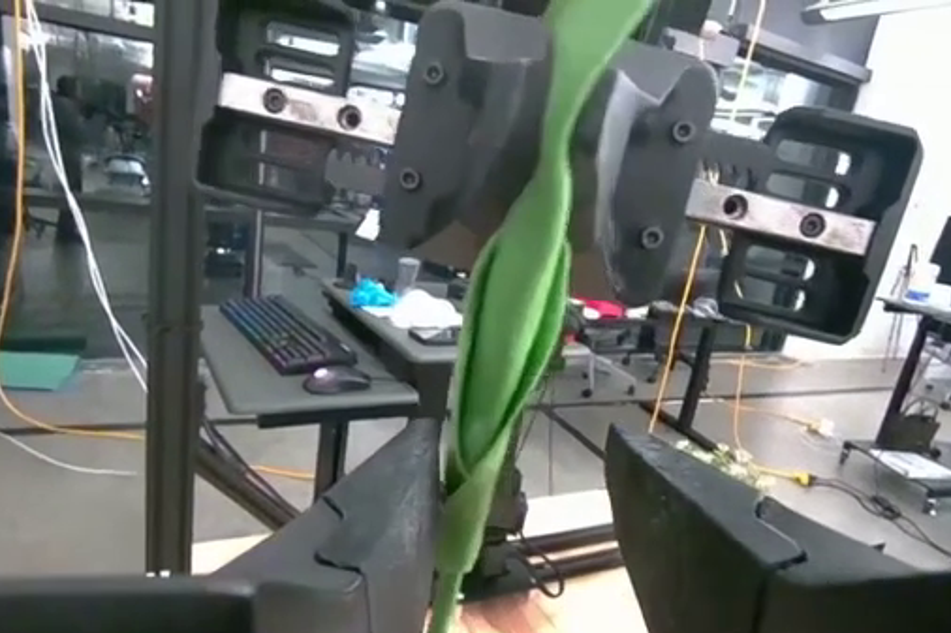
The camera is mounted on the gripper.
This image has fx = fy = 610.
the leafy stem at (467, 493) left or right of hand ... left
